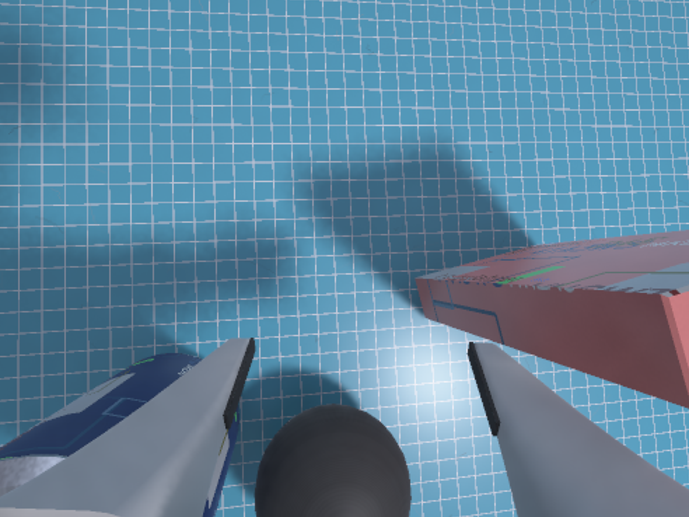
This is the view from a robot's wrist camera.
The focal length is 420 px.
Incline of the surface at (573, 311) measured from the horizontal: 90°
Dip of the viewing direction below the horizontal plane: 82°
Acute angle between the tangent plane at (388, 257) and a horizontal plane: 0°
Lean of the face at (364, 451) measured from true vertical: 40°
